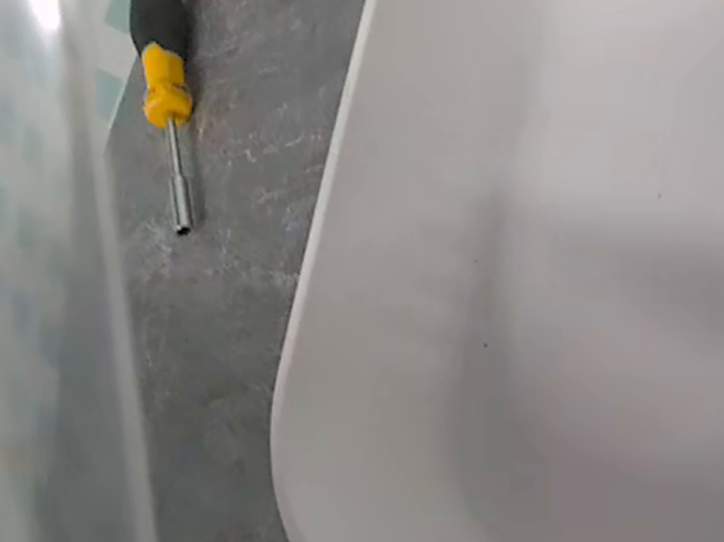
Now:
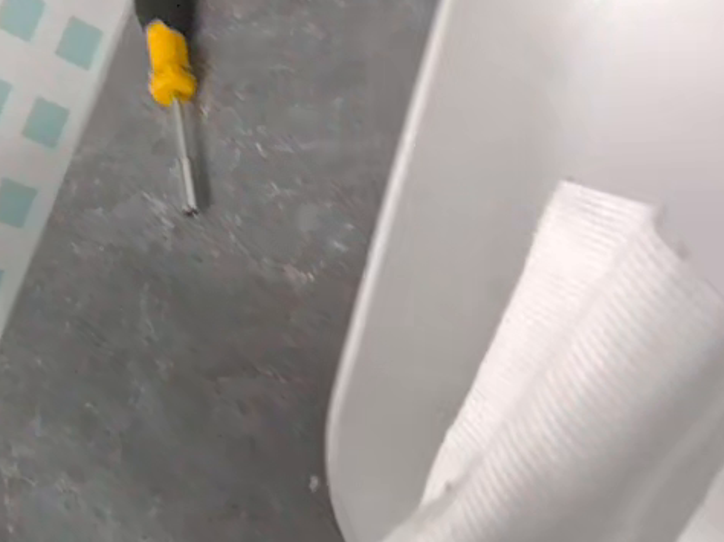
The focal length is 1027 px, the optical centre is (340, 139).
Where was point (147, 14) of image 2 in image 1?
[143, 39]
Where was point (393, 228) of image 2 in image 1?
[337, 179]
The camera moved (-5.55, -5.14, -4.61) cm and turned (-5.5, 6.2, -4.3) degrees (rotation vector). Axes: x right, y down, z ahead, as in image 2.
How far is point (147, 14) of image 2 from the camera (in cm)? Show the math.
In image 1: (143, 39)
Lens distortion: small, but non-square pixels can throw off triangulation
Depth ≈ 62.2 cm
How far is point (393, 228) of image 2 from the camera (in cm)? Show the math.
In image 1: (337, 179)
Lens distortion: small
Without the rotation = (337, 179) rotated by (5.5, -6.2, 4.3) degrees = (226, 76)
Parallax in x = 226 − 393 = -167 px
Pixels from centre = 226 − 340 = -114 px
Depth = (focal length × move right − pixels from centre × move ahead) / parallax = (1027 × (-5.55) − (-114) × (-4.61)) / (-167) = (-5699.85 − 525.54) / (-167) = -6225.39 / (-167) = 37.3 cm
